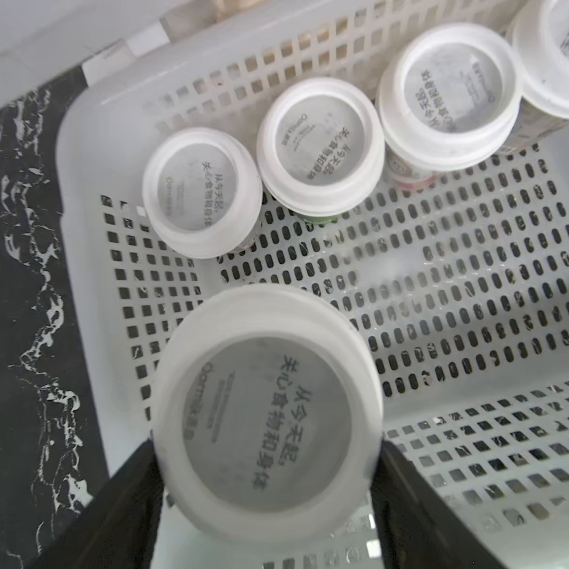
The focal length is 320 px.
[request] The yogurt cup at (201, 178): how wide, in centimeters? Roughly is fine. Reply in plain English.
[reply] The yogurt cup at (201, 178) measures 7 cm across.
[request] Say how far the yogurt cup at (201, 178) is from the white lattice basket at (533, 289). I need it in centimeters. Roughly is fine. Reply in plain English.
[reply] Going straight from the yogurt cup at (201, 178) to the white lattice basket at (533, 289) covers 24 cm.
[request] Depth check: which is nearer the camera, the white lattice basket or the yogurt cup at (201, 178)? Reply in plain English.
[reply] Checking the white lattice basket against the yogurt cup at (201, 178), the one with less depth is the yogurt cup.
